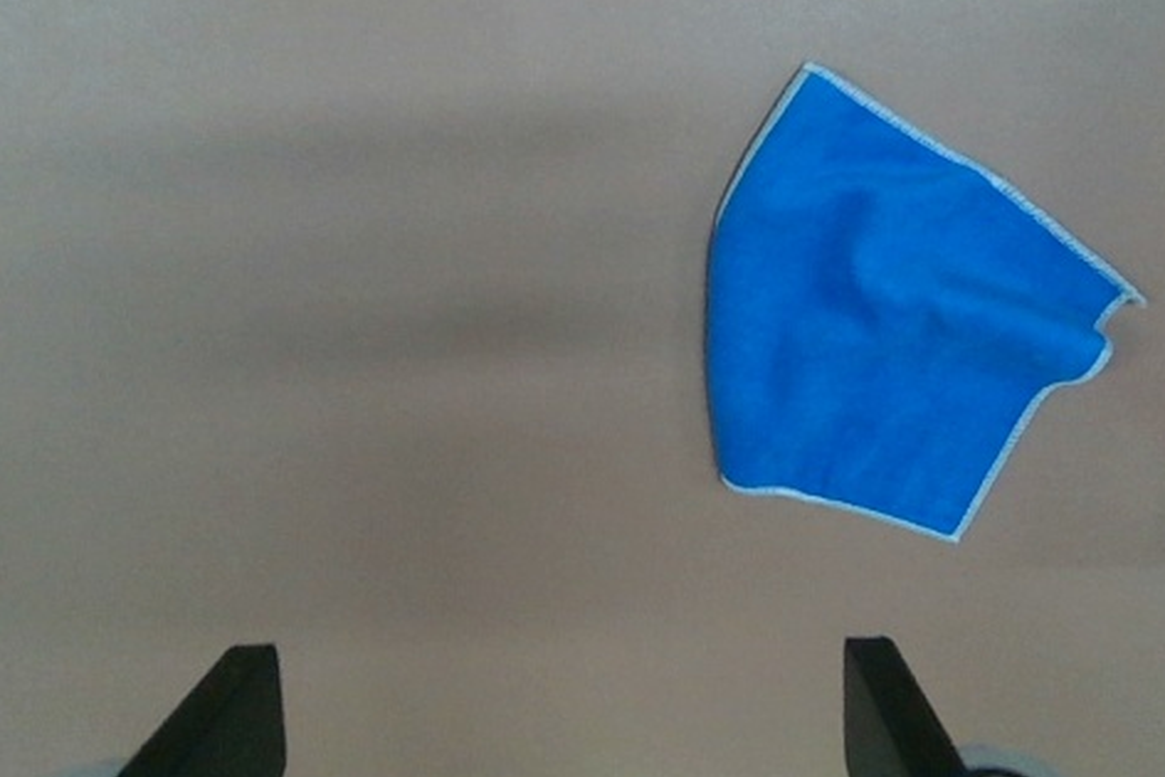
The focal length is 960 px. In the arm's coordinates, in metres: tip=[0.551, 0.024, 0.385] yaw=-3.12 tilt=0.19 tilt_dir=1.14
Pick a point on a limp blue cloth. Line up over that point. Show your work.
Limp blue cloth: pixel (897, 316)
Spot straight below the gripper: (662, 215)
Error right in the image ≈ 0.131 m
Error up in the image ≈ -0.053 m
Image right, in the arm's axes = (cos(yaw), sin(yaw)) = (cos(-3.12), sin(-3.12)) = (-1.000, -0.022)
Image up, in the arm's axes = (-sin(yaw), cos(yaw)) = (0.022, -1.000)
Move = error right × image right + error up × image up = 0.131 × (-1.000, -0.022) + (-0.053) × (0.022, -1.000) = (-0.132, 0.050) m
New position = tip + move = (0.551, 0.024) + (-0.132, 0.050) = (0.419, 0.074) m
Length of the move = √((-0.132)² + 0.050²) = 0.141 m
Lined up already (within 0.02 m)? 0.141 ≥ 0.02, so no
